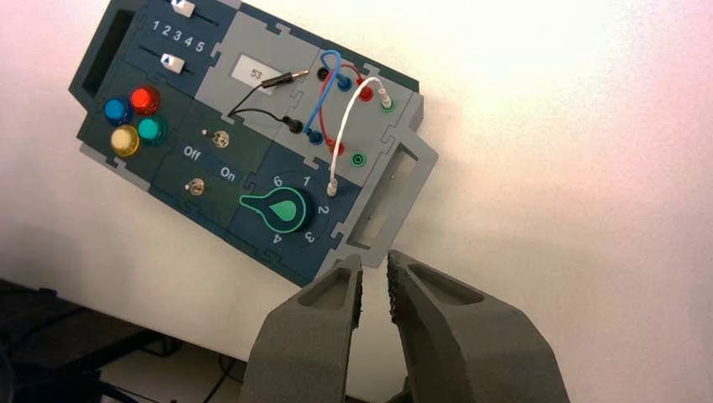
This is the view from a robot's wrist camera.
### Given the surface at x=608, y=87 and the surface at x=102, y=217, return the one closer to the camera.
the surface at x=608, y=87

### is the surface at x=673, y=100 further away than 20cm from cam
(Y/N)
Y

### From where this photo was taken, how far away is the bottom switch at pixel x=195, y=186?
roughly 36.0cm

### Depth reading at the surface at x=155, y=303?
roughly 46.7cm

### does the surface at x=85, y=261 sit closer to the lens than the surface at x=97, y=122 does
(Y/N)
N

### how far away is the surface at x=695, y=293 from the camera in this shot
roughly 35.0cm

### What is the distance between the surface at x=102, y=217 and the bottom switch at pixel x=195, y=186, measured point to point?
roughly 22.5cm

